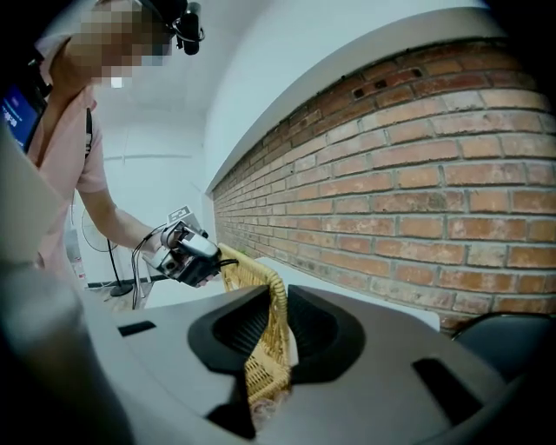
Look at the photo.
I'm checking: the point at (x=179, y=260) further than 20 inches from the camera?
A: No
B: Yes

A

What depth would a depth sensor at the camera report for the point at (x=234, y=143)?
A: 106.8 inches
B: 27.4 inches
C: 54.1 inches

B

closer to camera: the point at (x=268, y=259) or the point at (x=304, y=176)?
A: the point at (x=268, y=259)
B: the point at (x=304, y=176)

B

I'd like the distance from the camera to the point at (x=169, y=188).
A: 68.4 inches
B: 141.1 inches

A

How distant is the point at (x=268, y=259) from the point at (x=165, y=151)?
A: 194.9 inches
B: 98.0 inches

B

